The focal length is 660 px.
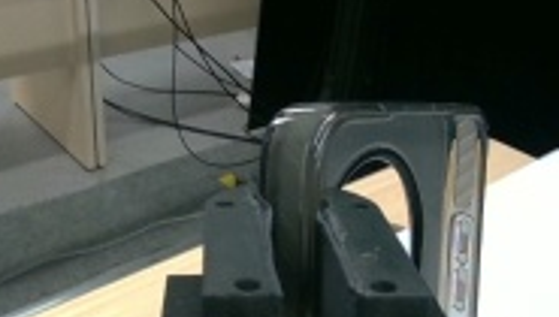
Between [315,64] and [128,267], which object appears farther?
[315,64]

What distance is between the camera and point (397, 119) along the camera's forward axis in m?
0.117

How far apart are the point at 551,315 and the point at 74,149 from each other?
160.1cm

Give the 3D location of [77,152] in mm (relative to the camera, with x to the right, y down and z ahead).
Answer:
(-585, -17, 1855)

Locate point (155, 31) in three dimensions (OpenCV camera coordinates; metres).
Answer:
(-0.334, -0.338, 1.753)

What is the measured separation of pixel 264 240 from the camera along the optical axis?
92 mm

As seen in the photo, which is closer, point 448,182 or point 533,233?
point 448,182

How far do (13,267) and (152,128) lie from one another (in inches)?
28.87

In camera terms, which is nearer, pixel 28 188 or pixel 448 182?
pixel 448 182

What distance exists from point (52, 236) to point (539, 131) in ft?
3.654

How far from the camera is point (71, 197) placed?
67.62 inches

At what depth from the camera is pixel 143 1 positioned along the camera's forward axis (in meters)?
1.687

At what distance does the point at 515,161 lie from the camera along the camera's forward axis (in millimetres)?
712

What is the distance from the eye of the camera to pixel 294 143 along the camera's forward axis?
0.355ft

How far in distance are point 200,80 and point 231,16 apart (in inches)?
21.05

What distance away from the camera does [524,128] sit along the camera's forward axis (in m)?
1.313

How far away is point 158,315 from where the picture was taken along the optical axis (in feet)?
1.543

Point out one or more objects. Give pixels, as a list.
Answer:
- grey phone case (379,203)
